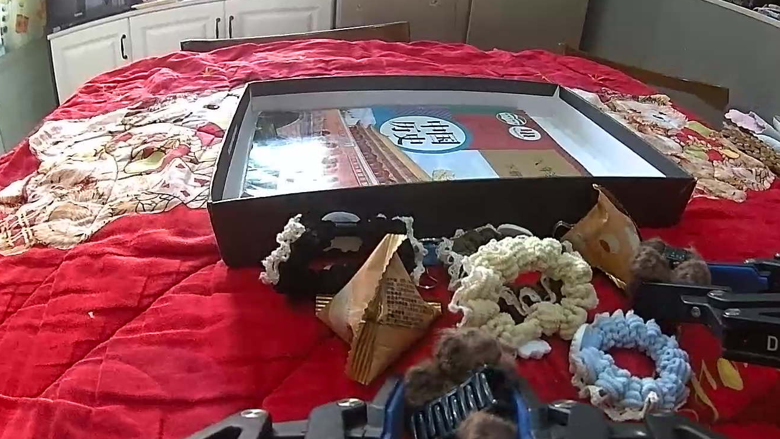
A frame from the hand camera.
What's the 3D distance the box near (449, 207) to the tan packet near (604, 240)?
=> 9.0cm
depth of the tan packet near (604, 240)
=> 24.5cm
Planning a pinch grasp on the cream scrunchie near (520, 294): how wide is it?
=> 6.3cm
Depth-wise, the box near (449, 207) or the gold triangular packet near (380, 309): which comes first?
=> The gold triangular packet
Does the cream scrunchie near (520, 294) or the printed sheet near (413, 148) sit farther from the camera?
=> The printed sheet
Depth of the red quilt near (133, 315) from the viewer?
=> 18.2cm
